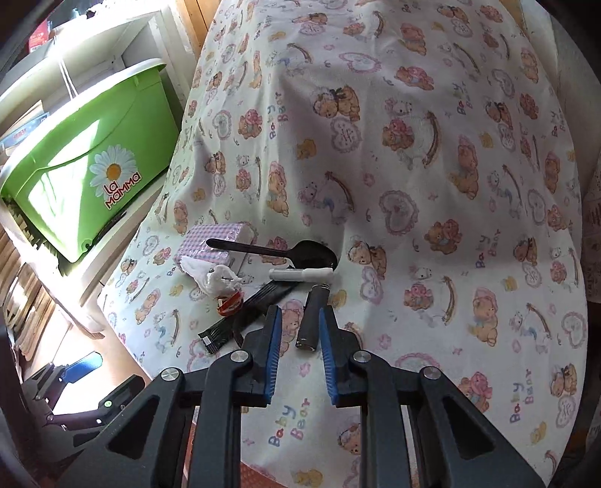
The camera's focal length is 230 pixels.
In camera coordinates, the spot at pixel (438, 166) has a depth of 138 millimetres.
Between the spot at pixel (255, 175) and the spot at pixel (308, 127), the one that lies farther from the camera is the spot at pixel (255, 175).
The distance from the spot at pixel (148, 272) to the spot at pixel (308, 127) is 258 millimetres.
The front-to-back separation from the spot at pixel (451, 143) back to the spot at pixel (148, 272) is 130 millimetres.
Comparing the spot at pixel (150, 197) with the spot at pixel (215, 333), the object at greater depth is the spot at pixel (150, 197).
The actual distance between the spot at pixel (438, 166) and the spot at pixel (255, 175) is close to 166 millimetres.
